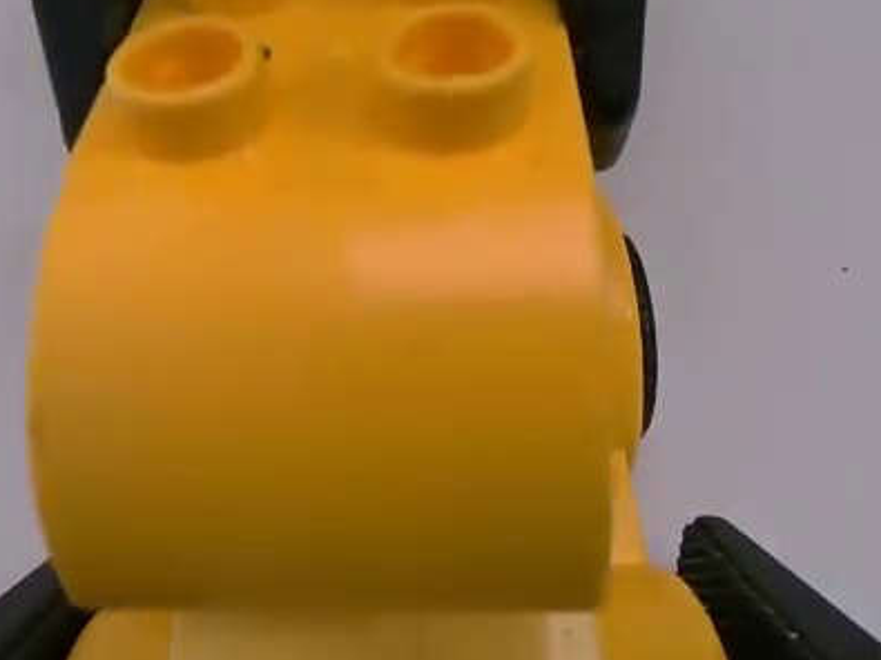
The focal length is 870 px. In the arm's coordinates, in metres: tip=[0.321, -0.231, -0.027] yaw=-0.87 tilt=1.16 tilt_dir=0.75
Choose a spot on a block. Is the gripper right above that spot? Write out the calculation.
Block: pixel (326, 382)
Where the gripper would land: (404, 574)
Gap right in the image ≈ 0.001 m
Gap up in the image ≈ -0.008 m (measured in the arm's xy plane; from this camera angle, the point appears above the landing spot)
Image right, in the arm's axes = (cos(yaw), sin(yaw)) = (cos(-0.87), sin(-0.87)) = (0.645, -0.764)
Image up, in the arm's axes = (-sin(yaw), cos(yaw)) = (0.764, 0.645)
Move = gap right × image right + gap up × image up = 0.001 × (0.645, -0.764) + (-0.008) × (0.764, 0.645) = (-0.005, -0.006) m
New position = tip + move = (0.321, -0.231) + (-0.005, -0.006) = (0.316, -0.237) m
Distance to move = √((-0.005)² + (-0.006)²) = 0.008 m
Lined up (within 0.02 m)? 0.008 < 0.02, so yes
